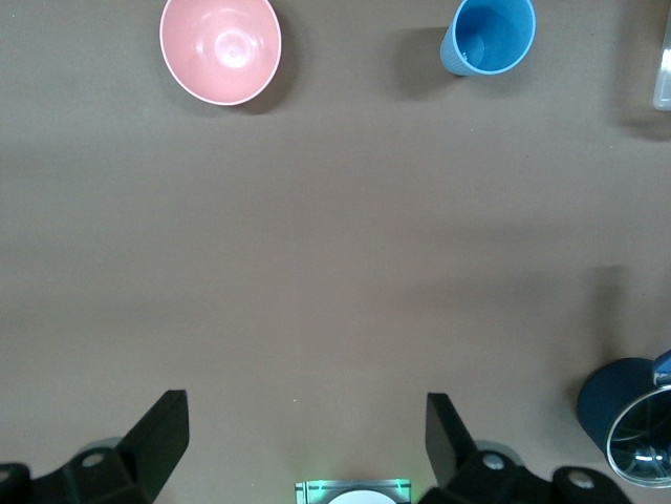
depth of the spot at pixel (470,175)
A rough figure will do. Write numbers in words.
Five hundred forty-two millimetres
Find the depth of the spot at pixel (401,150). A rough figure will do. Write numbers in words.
Five hundred thirty-three millimetres
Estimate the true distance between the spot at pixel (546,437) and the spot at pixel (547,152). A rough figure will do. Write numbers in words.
Four hundred fifty-six millimetres
